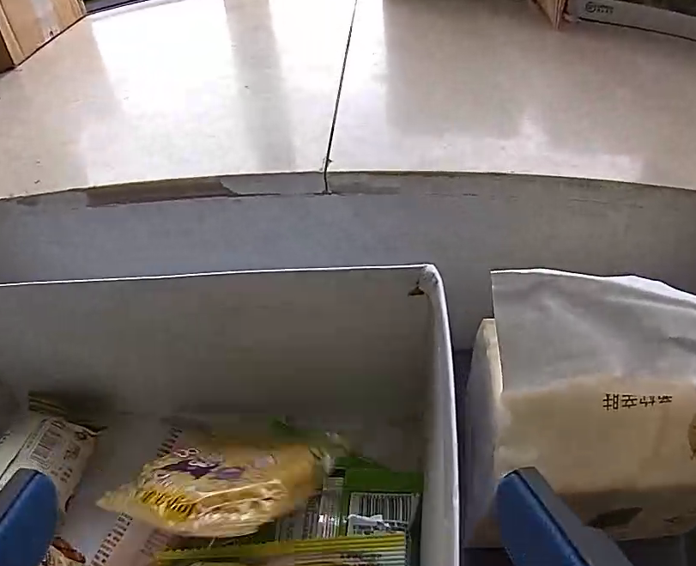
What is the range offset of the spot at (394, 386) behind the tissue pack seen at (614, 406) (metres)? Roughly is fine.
0.06m
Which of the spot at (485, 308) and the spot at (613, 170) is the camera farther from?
The spot at (485, 308)
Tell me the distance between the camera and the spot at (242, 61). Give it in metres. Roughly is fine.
0.40m
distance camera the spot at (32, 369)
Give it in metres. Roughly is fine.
0.28m
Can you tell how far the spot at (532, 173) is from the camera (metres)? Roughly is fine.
0.25m
